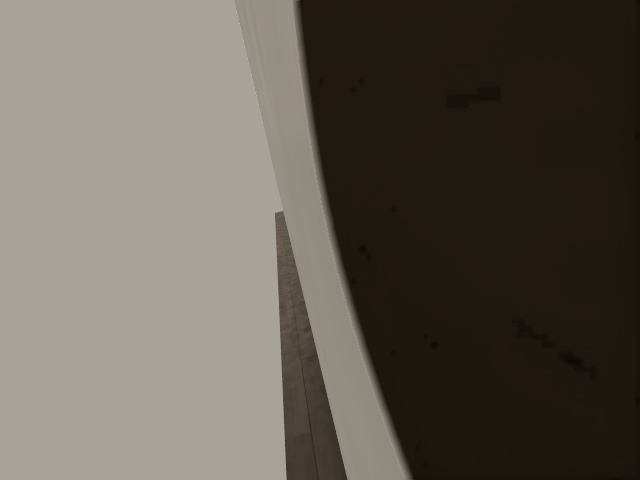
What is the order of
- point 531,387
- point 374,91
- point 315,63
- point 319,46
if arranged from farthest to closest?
point 315,63 > point 319,46 > point 374,91 > point 531,387

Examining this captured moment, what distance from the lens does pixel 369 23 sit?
0.380 ft

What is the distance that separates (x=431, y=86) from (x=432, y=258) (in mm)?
71

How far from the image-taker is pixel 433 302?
11.7cm

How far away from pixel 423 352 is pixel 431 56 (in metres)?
0.149

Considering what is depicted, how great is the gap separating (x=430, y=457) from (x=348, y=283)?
0.180 meters

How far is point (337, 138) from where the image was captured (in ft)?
0.693

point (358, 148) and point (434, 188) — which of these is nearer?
point (434, 188)

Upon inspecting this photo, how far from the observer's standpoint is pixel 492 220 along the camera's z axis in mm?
73

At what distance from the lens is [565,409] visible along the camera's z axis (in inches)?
2.52

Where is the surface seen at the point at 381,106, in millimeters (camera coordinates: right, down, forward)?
(33, -71, 123)

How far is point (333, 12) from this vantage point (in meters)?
0.156

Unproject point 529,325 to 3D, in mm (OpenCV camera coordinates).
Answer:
(63, 26, 69)

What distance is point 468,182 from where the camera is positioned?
79mm

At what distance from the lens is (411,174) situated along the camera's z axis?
0.362 feet

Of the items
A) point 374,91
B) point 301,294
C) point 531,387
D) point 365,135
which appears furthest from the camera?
point 301,294

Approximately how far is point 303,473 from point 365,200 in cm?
81.5

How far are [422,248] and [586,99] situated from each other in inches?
3.03

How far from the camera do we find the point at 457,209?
0.086 metres

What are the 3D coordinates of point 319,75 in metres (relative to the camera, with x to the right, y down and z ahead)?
(0.000, -0.158, 0.221)

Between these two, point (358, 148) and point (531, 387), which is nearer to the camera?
point (531, 387)

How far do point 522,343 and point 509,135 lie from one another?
0.207ft

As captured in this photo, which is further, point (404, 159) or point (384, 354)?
point (384, 354)
